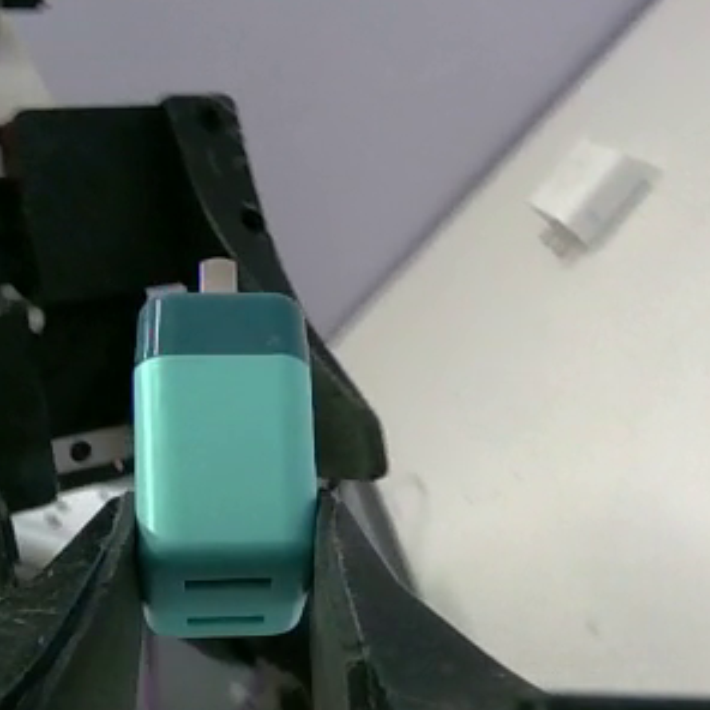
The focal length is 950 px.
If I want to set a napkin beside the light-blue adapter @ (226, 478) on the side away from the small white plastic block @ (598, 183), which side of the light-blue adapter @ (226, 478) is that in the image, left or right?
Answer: Left.
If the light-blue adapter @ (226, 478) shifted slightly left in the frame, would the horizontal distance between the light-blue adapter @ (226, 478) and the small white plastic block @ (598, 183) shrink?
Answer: No.
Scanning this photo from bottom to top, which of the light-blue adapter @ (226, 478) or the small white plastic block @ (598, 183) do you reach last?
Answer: The small white plastic block.
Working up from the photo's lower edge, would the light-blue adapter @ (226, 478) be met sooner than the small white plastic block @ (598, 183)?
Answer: Yes.
